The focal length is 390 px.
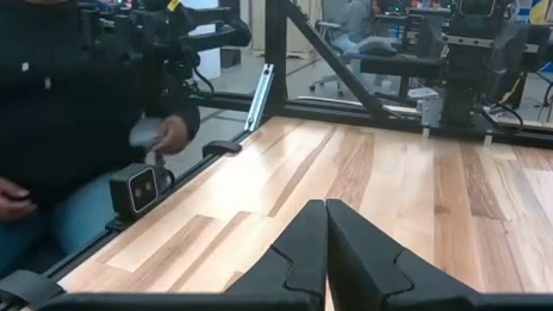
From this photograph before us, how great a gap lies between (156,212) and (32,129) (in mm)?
333

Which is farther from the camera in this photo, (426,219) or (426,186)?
(426,186)

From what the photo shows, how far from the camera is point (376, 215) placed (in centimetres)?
46.2

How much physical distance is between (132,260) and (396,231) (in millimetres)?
276

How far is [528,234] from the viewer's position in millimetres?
426

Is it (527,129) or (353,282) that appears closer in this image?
(353,282)

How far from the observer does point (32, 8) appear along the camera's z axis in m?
0.637

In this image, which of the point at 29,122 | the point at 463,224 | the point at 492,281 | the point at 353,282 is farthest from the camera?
the point at 29,122

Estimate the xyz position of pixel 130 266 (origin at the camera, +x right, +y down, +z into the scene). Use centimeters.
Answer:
(-13.7, 10.4, 37.0)

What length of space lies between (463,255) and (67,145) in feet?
2.059

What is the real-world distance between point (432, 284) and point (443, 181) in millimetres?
529

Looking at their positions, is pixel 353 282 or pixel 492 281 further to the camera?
pixel 492 281

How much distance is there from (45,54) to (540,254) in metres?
0.740

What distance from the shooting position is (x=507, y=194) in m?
0.509

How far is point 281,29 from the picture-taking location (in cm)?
74.8

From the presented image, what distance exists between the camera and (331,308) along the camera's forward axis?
0.325 metres

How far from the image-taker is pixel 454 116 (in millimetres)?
696

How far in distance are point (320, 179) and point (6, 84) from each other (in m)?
0.507

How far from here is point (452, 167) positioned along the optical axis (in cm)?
58.7

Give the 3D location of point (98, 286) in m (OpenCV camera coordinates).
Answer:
(-0.156, 0.115, 0.344)

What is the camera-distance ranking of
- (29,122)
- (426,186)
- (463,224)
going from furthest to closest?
(29,122) → (426,186) → (463,224)

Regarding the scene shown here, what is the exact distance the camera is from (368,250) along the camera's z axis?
74mm

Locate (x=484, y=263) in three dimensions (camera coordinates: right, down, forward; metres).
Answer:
(0.207, 0.108, 0.380)
